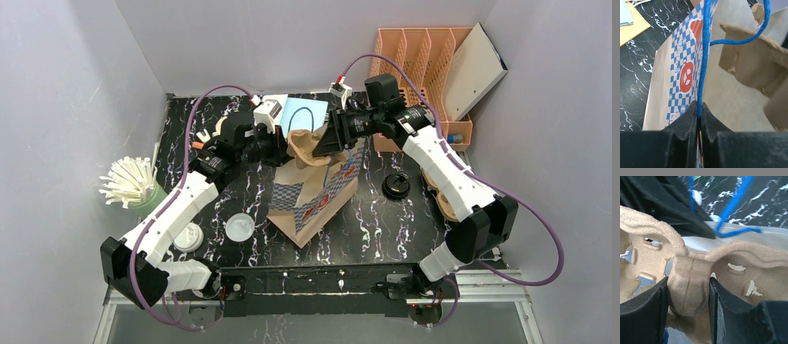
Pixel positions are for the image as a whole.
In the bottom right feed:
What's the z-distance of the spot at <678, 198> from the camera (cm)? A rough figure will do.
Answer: 16 cm.
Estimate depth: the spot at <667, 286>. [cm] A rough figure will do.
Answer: 12 cm.
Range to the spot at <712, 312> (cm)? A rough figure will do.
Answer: 10 cm.
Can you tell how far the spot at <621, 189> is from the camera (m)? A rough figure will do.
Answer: 0.13 m.
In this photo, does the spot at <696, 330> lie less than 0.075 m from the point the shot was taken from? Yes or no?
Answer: No.
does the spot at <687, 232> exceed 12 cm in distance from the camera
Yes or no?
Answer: Yes.
